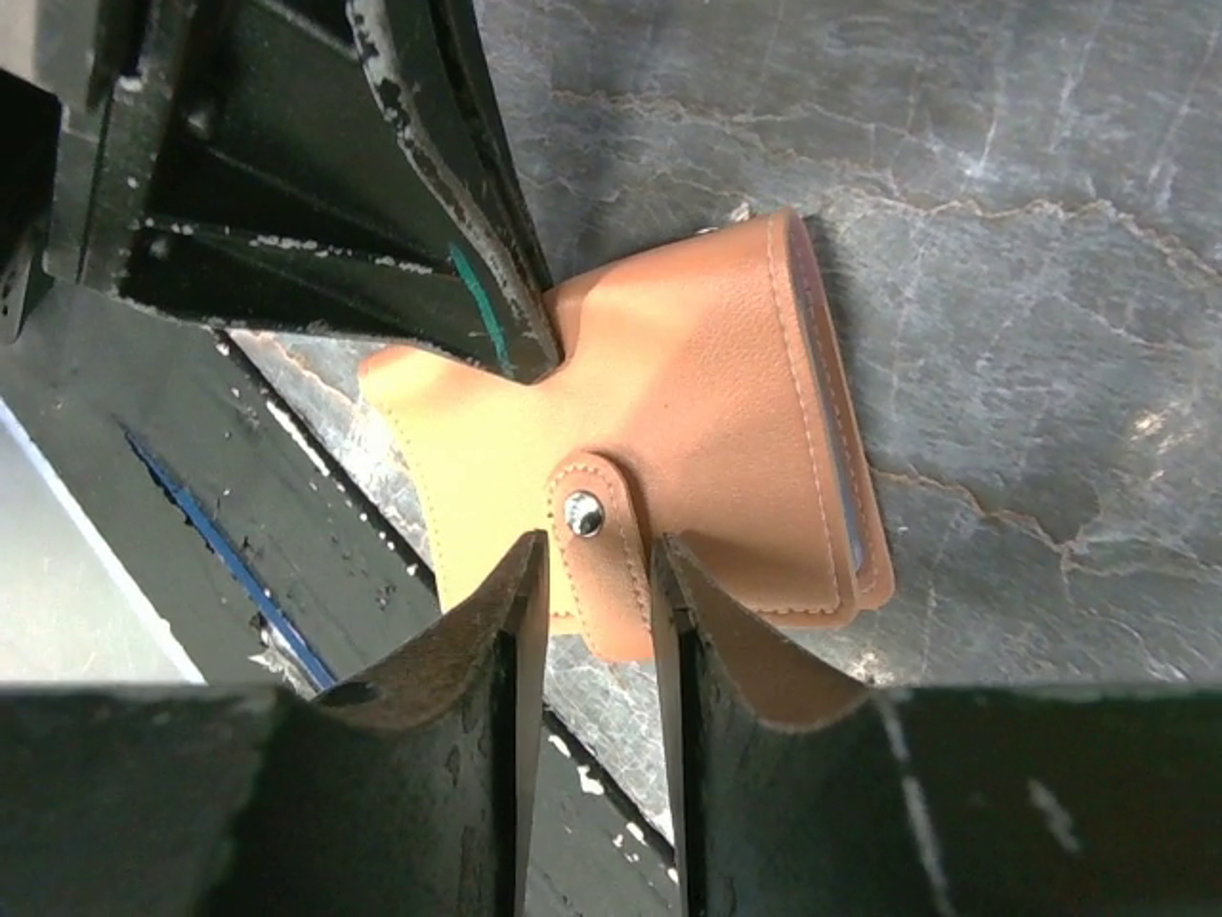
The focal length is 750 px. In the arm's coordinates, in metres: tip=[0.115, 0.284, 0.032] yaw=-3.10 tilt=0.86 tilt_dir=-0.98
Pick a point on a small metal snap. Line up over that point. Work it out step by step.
Small metal snap: at (583, 511)
Going straight down, the gripper lands at: (616, 539)
Gap right in the image ≈ -0.008 m
Gap up in the image ≈ 0.005 m
Image right, in the arm's axes = (cos(yaw), sin(yaw)) = (cos(-3.10), sin(-3.10)) = (-0.999, -0.042)
Image up, in the arm's axes = (-sin(yaw), cos(yaw)) = (0.042, -0.999)
Move = gap right · image right + gap up · image up = -0.008 · (-0.999, -0.042) + 0.005 · (0.042, -0.999) = (0.008, -0.005) m
Target = tip + move = (0.115, 0.284) + (0.008, -0.005) = (0.123, 0.279) m
Length of the move = √(0.008² + (-0.005)²) = 0.009 m
Lined up before moving (within 0.02 m)? 0.009 < 0.02, so yes
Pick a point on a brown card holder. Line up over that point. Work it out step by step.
Brown card holder: at (694, 409)
Going straight down, the gripper lands at: (616, 539)
Gap right in the image ≈ 0.017 m
Gap up in the image ≈ 0.028 m
Image right, in the arm's axes = (cos(yaw), sin(yaw)) = (cos(-3.10), sin(-3.10)) = (-0.999, -0.042)
Image up, in the arm's axes = (-sin(yaw), cos(yaw)) = (0.042, -0.999)
Move = gap right · image right + gap up · image up = 0.017 · (-0.999, -0.042) + 0.028 · (0.042, -0.999) = (-0.016, -0.029) m
Target = tip + move = (0.115, 0.284) + (-0.016, -0.029) = (0.099, 0.255) m
Length of the move = √((-0.016)² + (-0.029)²) = 0.033 m
Lined up before moving (within 0.02 m)? 0.033 ≥ 0.02, so no
